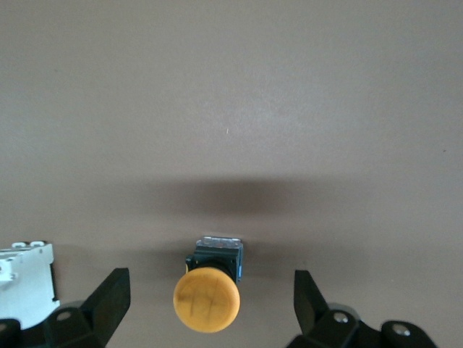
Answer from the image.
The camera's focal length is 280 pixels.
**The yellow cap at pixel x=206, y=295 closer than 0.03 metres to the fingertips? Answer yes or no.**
yes

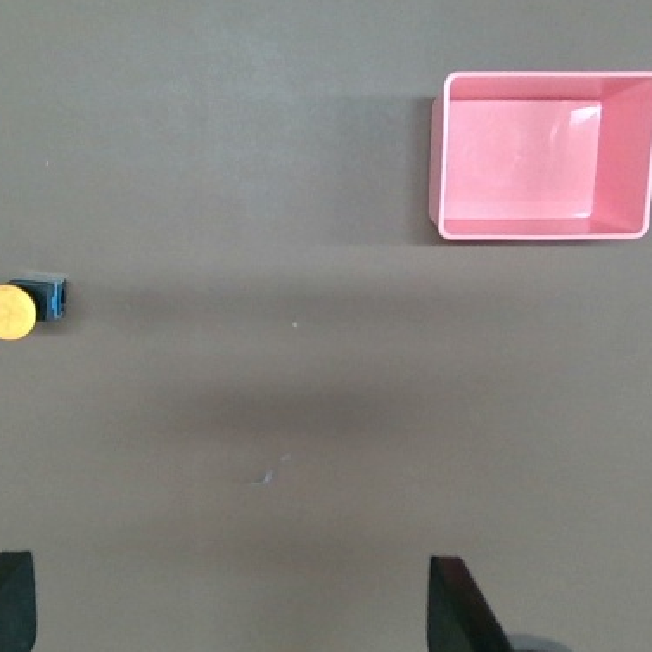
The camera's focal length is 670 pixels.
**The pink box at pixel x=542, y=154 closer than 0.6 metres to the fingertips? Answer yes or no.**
yes

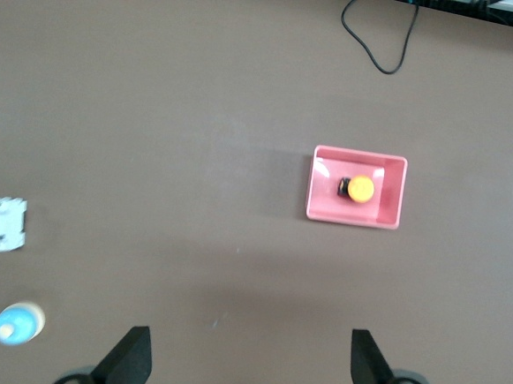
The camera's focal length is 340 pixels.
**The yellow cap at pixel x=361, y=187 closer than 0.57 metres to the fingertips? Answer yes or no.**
yes

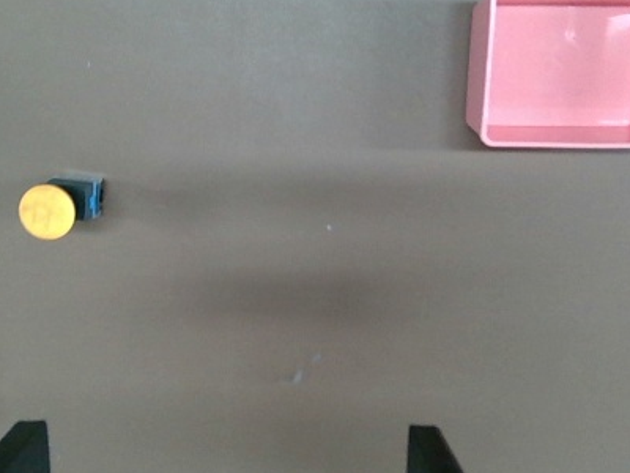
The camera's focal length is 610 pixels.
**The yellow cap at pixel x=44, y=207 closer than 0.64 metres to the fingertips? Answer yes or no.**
yes

